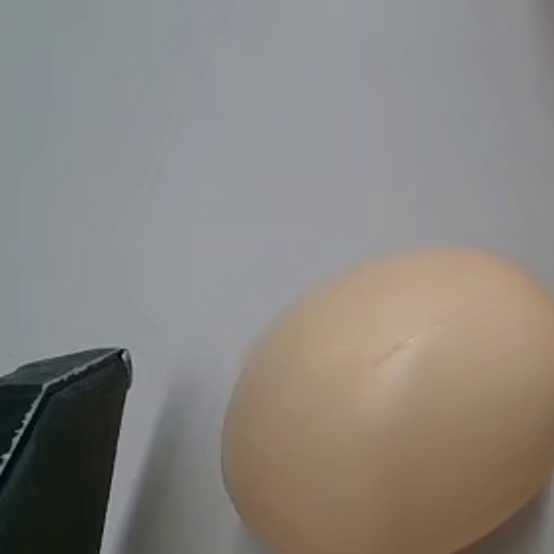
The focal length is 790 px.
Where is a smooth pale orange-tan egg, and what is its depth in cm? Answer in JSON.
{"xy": [399, 415], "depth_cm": 9.2}
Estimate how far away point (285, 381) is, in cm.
9.8
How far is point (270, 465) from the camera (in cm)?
9.7
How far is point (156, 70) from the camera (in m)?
0.149
